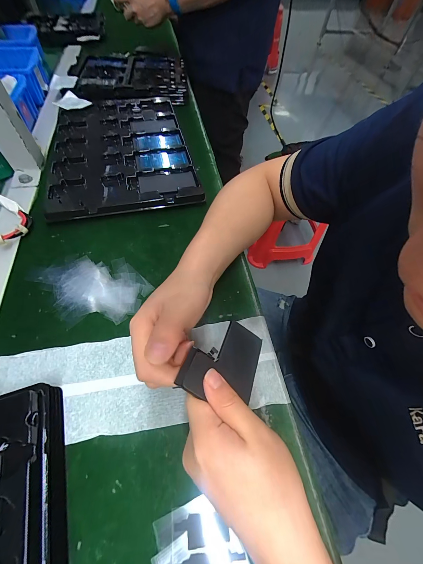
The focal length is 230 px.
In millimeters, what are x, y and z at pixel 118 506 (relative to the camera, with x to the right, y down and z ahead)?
(-75, 180, 186)

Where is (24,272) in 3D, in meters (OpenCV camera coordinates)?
(-0.233, -0.012, 0.288)

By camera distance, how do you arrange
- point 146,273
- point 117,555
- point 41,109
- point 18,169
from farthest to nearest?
point 41,109 → point 18,169 → point 146,273 → point 117,555

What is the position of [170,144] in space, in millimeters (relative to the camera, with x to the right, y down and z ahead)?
(-75, -250, 421)

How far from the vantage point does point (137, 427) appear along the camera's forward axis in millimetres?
213

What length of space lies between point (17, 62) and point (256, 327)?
2.495ft

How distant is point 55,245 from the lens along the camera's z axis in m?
0.315

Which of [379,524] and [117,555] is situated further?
[379,524]

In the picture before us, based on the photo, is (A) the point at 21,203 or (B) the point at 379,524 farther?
(B) the point at 379,524

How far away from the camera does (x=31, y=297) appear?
27.4cm

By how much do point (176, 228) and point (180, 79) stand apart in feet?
1.541

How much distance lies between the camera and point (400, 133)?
0.198 metres

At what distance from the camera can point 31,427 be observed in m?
0.180

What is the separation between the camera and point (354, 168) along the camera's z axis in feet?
0.744

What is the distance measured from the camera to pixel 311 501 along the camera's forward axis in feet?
0.633

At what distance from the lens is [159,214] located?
1.134ft

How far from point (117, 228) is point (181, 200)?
102 mm

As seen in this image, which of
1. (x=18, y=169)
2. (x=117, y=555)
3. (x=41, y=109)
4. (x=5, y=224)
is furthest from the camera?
(x=41, y=109)

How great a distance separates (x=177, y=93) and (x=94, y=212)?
1.240 ft

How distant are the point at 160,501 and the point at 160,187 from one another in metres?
0.371

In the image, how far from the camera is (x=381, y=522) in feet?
1.239

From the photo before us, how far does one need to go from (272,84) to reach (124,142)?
239.1 centimetres

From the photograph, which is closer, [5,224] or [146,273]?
[146,273]
